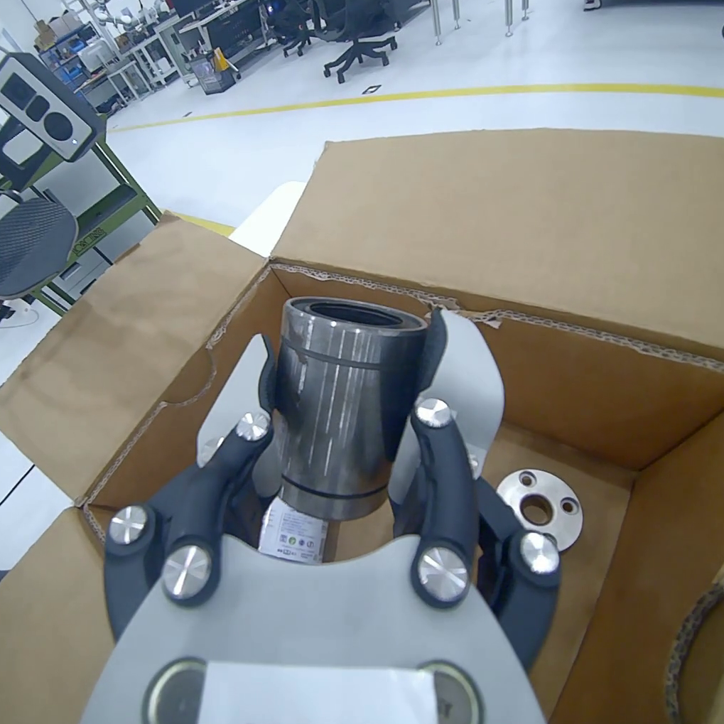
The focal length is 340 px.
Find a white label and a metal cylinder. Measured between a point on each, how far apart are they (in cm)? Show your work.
White label: pixel (245, 695), depth: about 4.5 cm
Metal cylinder: pixel (346, 379), depth: about 9.6 cm
Offset across the image: about 4.2 cm
Depth offset = 9.6 - 4.5 = 5.1 cm
Total distance = sqrt(offset across the image^2 + depth offset^2) = sqrt(4.2^2 + 5.1^2) = 6.6 cm
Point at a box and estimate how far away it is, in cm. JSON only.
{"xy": [627, 288], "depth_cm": 15.1}
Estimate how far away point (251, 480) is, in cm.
8.7
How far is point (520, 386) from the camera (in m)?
0.224
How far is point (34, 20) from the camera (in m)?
3.775
